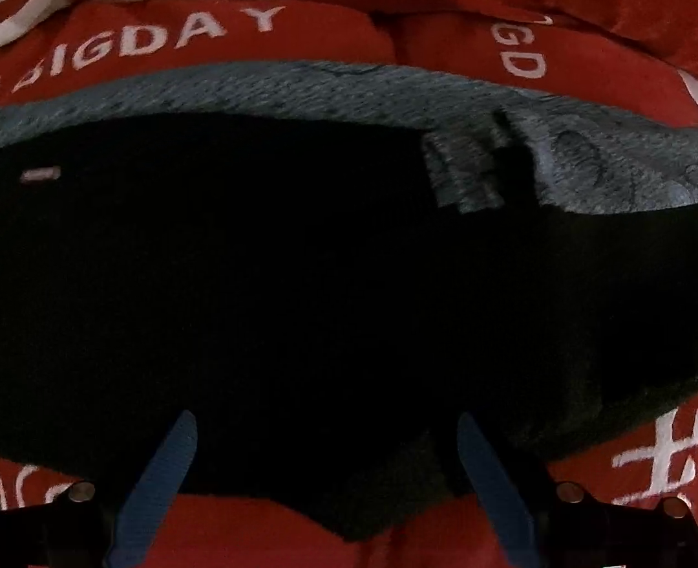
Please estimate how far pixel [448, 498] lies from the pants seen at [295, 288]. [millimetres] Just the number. 114
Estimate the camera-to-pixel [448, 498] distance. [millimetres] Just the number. 153
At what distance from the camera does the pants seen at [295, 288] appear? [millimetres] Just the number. 166
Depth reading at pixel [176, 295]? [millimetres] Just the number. 157
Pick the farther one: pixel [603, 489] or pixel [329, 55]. pixel [329, 55]
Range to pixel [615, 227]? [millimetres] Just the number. 162
